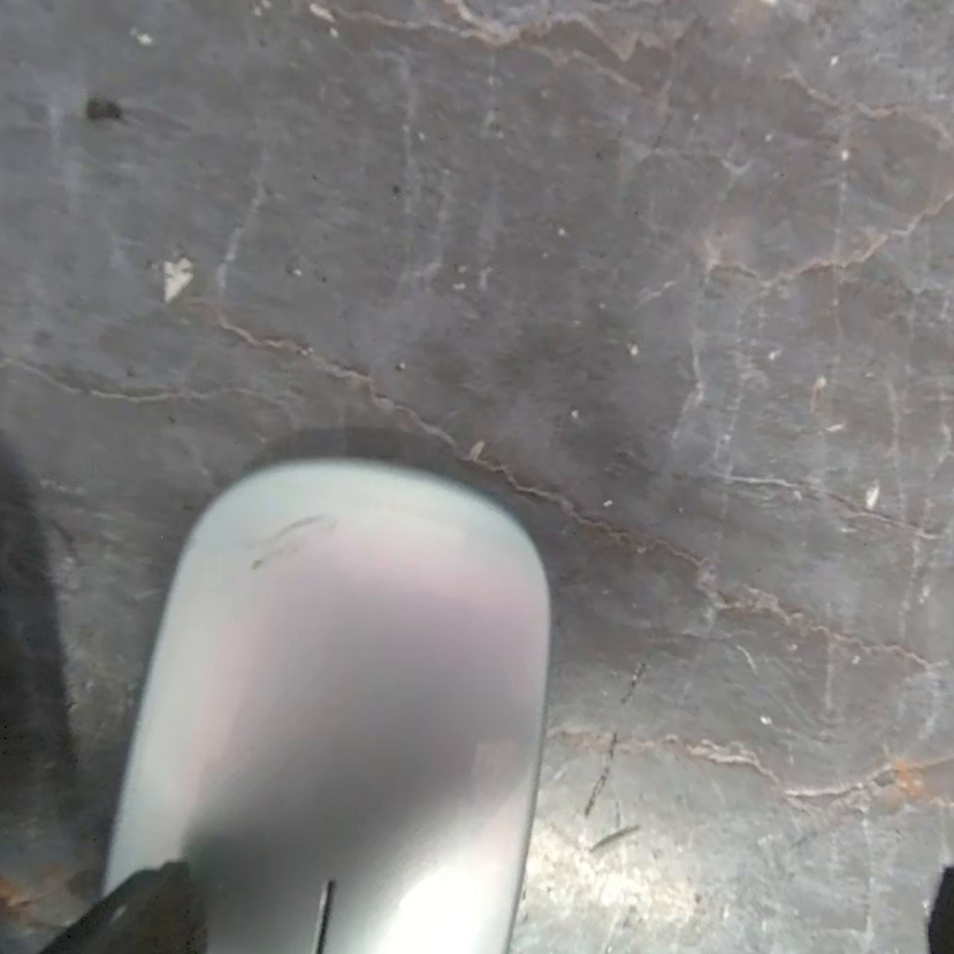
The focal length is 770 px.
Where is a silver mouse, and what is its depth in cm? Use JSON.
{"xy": [337, 726], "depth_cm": 10.6}
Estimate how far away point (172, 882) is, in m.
0.10
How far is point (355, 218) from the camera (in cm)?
12.0
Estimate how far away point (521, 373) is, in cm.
12.9
